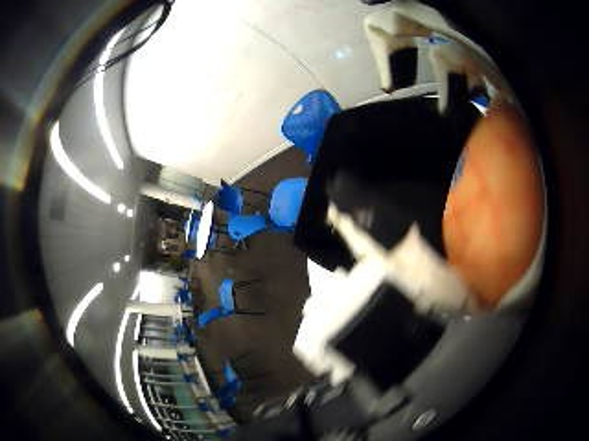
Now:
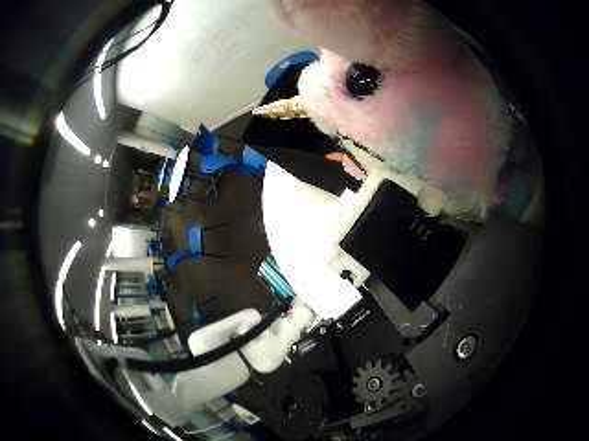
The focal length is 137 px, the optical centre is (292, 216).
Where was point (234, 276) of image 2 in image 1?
[271, 334]
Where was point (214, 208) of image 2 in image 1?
[244, 262]
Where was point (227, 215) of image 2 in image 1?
[258, 271]
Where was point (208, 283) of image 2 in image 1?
[242, 339]
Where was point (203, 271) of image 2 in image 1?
[235, 326]
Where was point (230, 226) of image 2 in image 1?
[263, 283]
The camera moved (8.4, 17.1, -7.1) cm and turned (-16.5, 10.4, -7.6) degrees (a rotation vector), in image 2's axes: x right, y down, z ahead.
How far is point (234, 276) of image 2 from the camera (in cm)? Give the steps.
Match in image 1: (271, 334)
Lens distortion: too large to triangulate
Depth by eye: about 183.0 cm
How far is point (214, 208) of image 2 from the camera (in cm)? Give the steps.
Match in image 1: (244, 262)
Lens distortion: too large to triangulate
Depth by eye: about 232.4 cm
